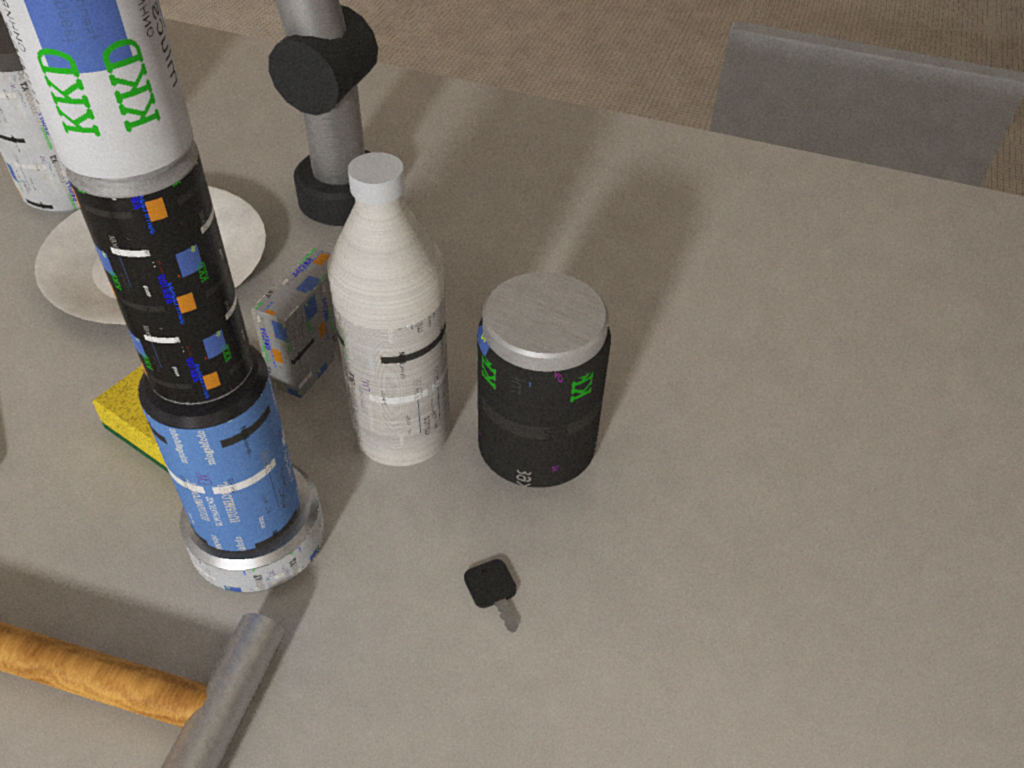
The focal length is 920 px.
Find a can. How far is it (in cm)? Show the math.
Location: (228, 461)
Edge pixels: (167, 468), (284, 438)
Span in the image = √((284 − 167)² + (468 − 438)²) = 121 px
True span ≈ 6.2 cm
Depth = focal length × true span / span in the image = 920 × 6.2 / 121 = 47.1 cm
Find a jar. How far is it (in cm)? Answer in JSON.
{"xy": [541, 377], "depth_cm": 54.3}
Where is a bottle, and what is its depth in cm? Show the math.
Location: (390, 319)
Edge pixels: (335, 317), (444, 300)
Span in the image = √((444 − 335)² + (317 − 300)²) = 110 px
True span ≈ 6.6 cm
Depth = focal length × true span / span in the image = 920 × 6.6 / 110 = 55.2 cm
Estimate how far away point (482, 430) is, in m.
0.614
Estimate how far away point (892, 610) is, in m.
0.569
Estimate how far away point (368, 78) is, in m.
0.992
